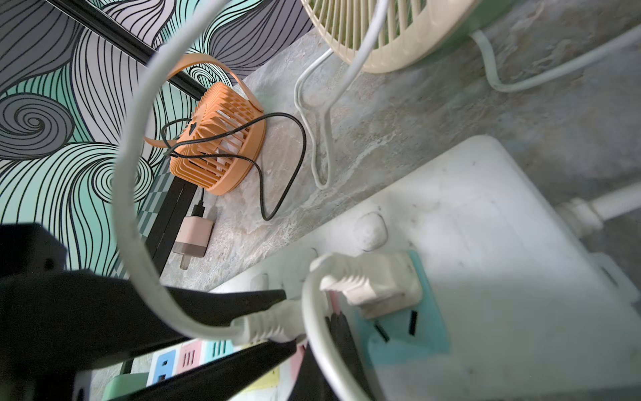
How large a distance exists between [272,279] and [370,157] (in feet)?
0.353

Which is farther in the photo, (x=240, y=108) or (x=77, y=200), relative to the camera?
(x=77, y=200)

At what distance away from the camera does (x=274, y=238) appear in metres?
0.212

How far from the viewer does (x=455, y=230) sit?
91mm

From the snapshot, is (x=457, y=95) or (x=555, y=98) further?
(x=457, y=95)

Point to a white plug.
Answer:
[264, 328]

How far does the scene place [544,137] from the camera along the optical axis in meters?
0.104

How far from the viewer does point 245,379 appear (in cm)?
9.2

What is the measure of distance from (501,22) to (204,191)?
0.414 metres

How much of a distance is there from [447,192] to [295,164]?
165 mm

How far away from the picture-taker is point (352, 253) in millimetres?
120

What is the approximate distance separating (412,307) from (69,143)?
662mm

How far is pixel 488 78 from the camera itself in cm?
13.0

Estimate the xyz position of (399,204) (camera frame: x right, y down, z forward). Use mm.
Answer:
(37, 3, 112)

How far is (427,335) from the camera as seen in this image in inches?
3.39

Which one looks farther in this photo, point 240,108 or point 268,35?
point 268,35

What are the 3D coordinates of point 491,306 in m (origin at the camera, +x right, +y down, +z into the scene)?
(0.057, 0.035, 0.077)

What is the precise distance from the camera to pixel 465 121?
13.0cm
